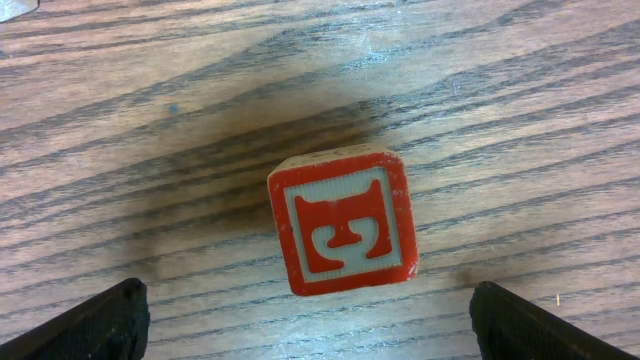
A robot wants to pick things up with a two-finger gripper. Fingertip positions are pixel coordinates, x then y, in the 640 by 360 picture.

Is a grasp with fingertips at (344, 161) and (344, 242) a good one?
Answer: No

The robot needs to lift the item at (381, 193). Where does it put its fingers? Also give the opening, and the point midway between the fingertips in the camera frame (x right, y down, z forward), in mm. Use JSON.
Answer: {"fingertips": [[251, 219], [432, 186]], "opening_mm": 53, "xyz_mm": [7, 7, 94]}

